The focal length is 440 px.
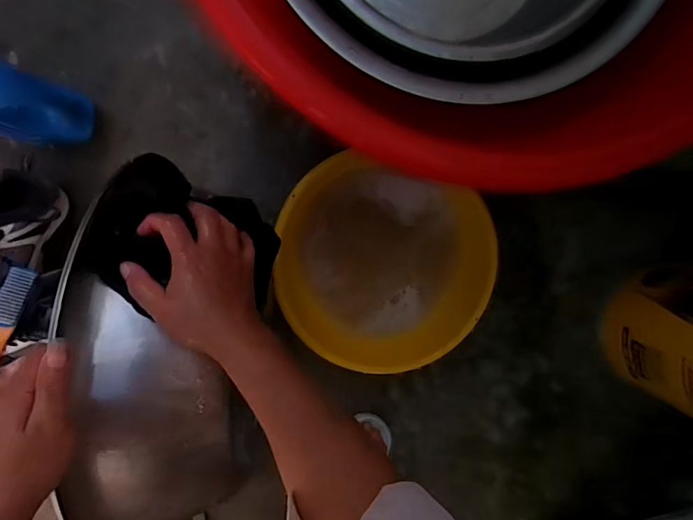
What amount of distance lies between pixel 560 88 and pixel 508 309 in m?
0.518

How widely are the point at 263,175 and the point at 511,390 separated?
637 millimetres

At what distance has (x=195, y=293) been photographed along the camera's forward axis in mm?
363

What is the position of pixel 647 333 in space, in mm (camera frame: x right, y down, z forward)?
(552, 135, 810)

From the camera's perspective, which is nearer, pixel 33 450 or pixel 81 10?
pixel 33 450

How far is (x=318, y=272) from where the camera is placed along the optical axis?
2.582ft

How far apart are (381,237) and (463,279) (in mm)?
159

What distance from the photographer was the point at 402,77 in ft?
1.467

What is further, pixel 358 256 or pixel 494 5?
pixel 358 256

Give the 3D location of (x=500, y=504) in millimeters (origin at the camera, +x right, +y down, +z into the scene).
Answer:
(316, 501, 908)

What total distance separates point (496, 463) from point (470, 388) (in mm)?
166

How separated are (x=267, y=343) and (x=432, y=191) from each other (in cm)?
48.1

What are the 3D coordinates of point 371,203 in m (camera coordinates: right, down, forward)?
(0.043, -0.099, 0.767)

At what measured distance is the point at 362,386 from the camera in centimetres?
83.4

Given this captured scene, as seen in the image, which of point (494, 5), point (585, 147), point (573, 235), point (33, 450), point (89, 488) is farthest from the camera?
point (573, 235)

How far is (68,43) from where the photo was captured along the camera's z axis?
2.327 feet

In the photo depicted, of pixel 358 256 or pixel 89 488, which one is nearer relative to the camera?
pixel 89 488

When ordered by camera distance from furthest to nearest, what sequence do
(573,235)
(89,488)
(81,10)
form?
(573,235)
(81,10)
(89,488)

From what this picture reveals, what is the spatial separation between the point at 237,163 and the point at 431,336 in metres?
0.454

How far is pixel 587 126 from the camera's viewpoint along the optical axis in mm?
416

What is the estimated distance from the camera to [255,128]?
77.8 centimetres

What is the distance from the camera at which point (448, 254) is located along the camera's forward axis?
0.771m

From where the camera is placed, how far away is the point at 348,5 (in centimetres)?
43.9
